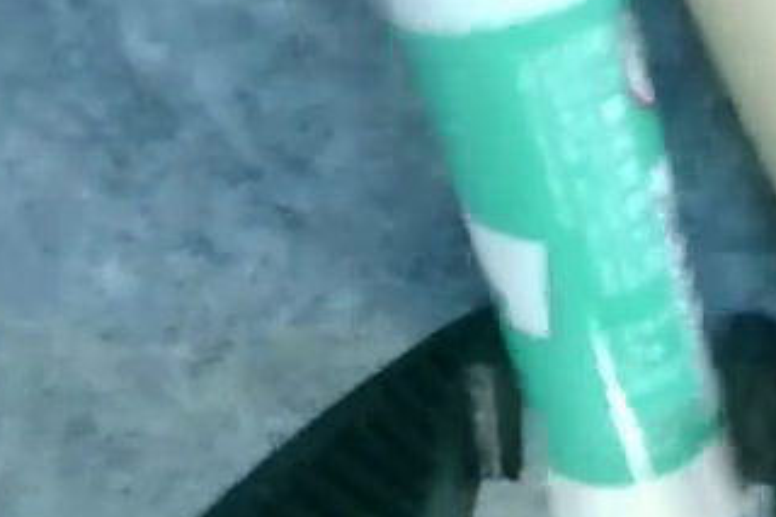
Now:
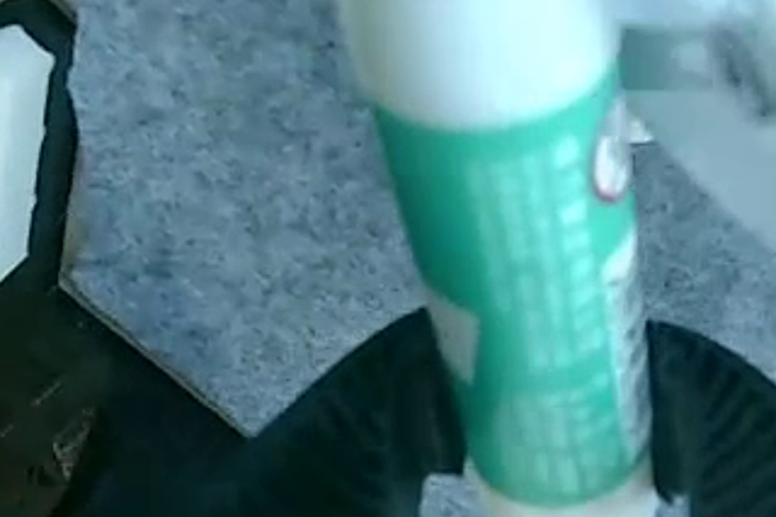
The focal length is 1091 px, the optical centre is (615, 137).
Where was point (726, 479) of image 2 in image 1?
on the gripper
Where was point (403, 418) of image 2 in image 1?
on the gripper
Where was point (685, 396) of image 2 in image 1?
on the gripper
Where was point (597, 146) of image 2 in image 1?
moved
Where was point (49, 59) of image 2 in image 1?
out of view
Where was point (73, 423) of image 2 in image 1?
out of view
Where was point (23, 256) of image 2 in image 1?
out of view
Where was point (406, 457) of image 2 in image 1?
on the gripper
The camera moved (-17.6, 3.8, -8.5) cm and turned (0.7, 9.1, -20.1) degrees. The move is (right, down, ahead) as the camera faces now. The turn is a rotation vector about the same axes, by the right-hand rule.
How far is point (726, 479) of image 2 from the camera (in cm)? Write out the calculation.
Same point in image 1: it moves with the camera, so can't triangulate
Depth ≈ 10.1 cm
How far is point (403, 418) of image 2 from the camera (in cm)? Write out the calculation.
Same point in image 1: it moves with the camera, so can't triangulate
Depth ≈ 10.8 cm
